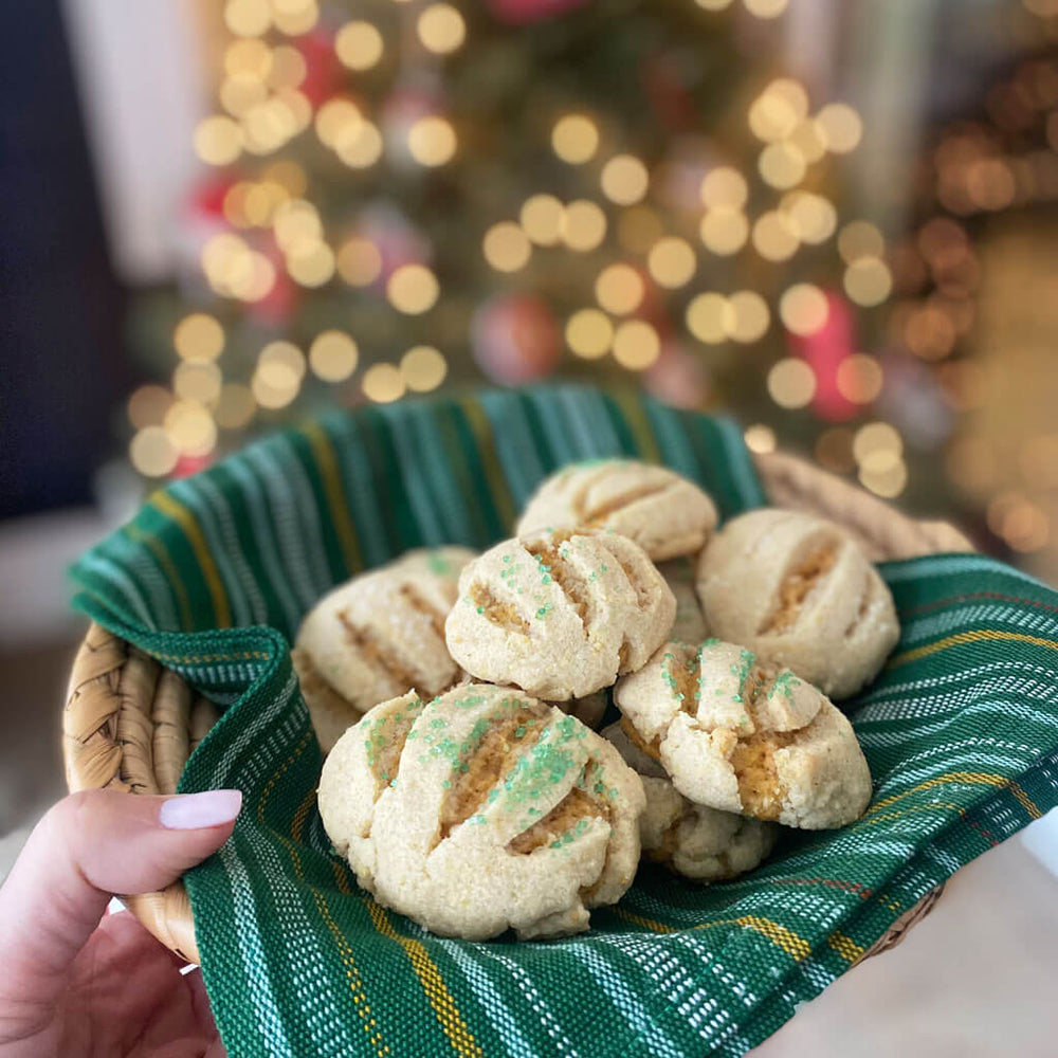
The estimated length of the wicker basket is 212 millimeters.
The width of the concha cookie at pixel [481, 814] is 67 millimeters.
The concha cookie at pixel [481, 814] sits 297 millimeters from the camera.
